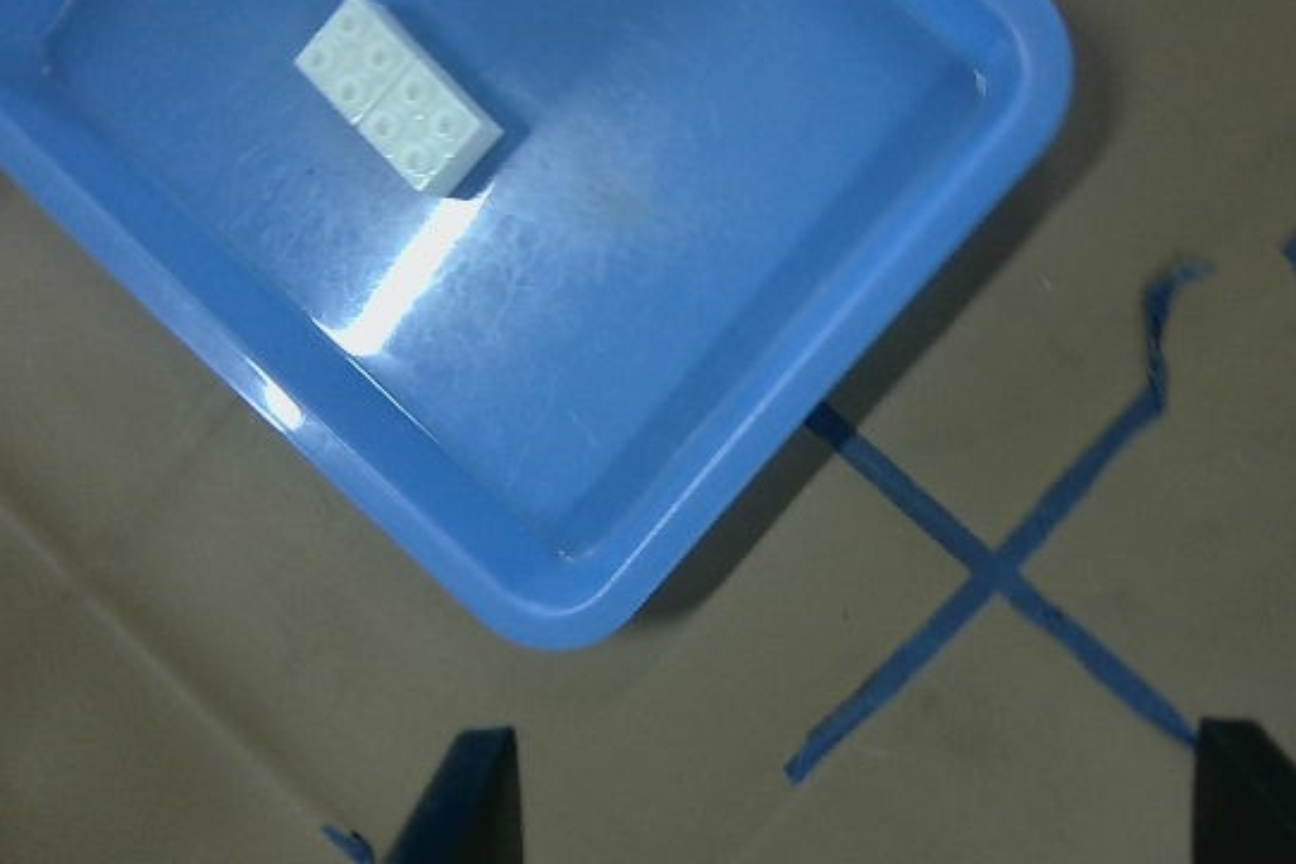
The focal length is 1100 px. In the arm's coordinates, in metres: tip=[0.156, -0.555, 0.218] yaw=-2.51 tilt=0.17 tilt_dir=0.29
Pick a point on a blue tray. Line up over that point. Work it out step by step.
Blue tray: at (767, 79)
Spot straight below the gripper: (912, 497)
Offset right in the picture: about -0.047 m
Offset up in the picture: about 0.141 m
Picture right, in the arm's axes = (cos(yaw), sin(yaw)) = (cos(-2.51), sin(-2.51)) = (-0.807, -0.590)
Picture up, in the arm's axes = (-sin(yaw), cos(yaw)) = (0.590, -0.807)
Move = offset right * picture right + offset up * picture up = -0.047 * (-0.807, -0.590) + 0.141 * (0.590, -0.807) = (0.121, -0.086) m
Goal = tip + move = (0.156, -0.555) + (0.121, -0.086) = (0.277, -0.641) m
Distance to move = sqrt(0.121^2 + (-0.086)^2) = 0.148 m
Lined up already (within 0.02 m)? 0.148 >= 0.02, so no
